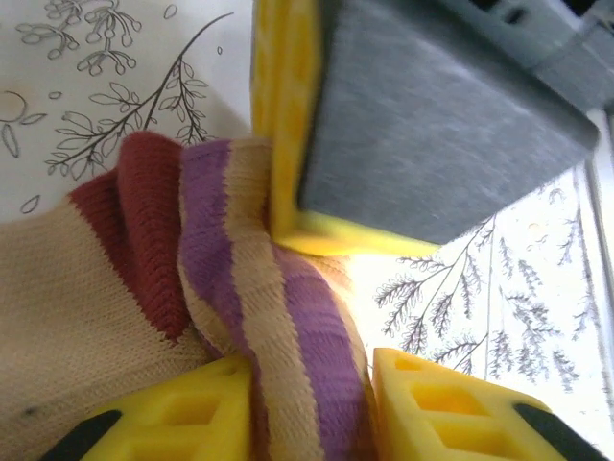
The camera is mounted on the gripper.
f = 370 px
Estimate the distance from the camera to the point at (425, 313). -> around 0.137 metres
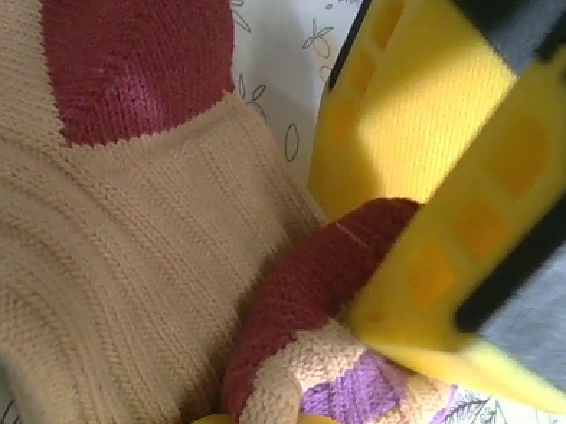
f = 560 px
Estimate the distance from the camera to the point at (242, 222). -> around 0.109 metres
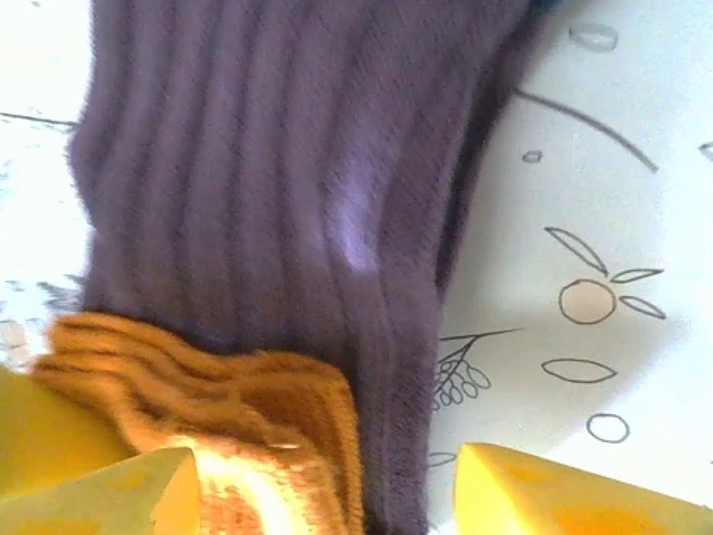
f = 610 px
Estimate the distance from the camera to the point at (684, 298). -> around 0.098 metres
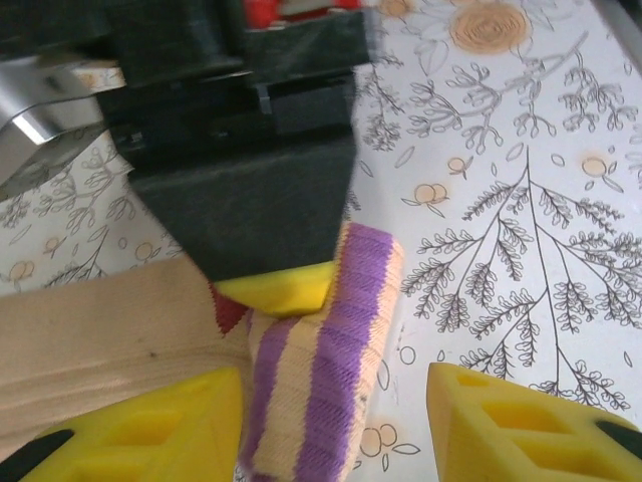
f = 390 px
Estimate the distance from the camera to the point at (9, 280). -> around 0.193 metres
